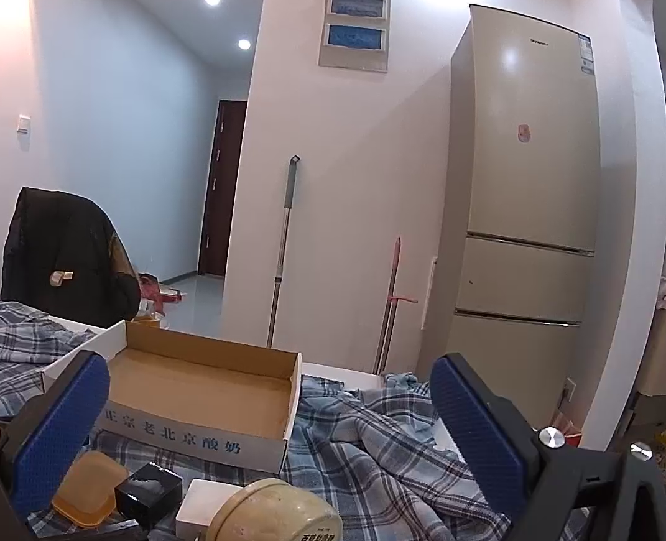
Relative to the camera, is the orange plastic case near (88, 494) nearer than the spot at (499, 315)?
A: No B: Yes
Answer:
B
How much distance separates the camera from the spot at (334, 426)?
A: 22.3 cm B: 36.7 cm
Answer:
B
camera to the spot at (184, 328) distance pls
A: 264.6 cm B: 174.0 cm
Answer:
A
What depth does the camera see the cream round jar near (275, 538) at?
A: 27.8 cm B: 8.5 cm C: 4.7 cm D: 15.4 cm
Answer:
D
